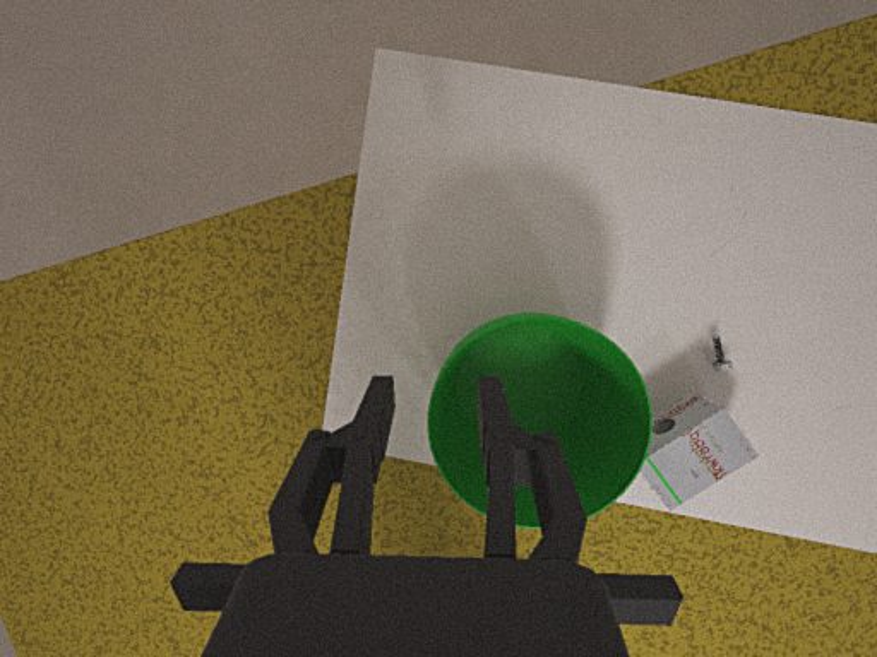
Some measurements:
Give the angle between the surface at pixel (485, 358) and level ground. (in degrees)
0

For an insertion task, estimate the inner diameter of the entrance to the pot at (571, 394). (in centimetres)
12.2

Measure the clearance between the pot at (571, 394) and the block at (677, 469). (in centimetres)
2.5

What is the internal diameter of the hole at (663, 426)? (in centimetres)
1.7

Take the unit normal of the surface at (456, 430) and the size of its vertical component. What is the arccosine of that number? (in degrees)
74

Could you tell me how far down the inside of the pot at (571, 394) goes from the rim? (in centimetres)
8.3

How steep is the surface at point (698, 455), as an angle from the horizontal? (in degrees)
0

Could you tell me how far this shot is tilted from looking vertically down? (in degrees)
9

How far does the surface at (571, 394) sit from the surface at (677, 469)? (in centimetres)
8.2

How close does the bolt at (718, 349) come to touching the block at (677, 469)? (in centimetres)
2.1

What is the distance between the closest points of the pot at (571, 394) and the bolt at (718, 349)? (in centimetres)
8.4

